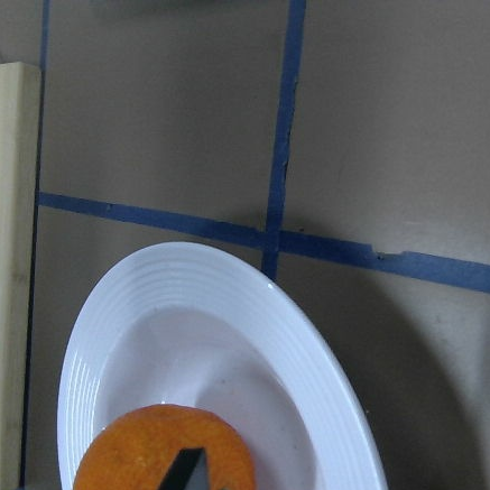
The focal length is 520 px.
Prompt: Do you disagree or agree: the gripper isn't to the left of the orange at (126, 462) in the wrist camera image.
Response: agree

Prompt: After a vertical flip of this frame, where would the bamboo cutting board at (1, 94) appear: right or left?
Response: left

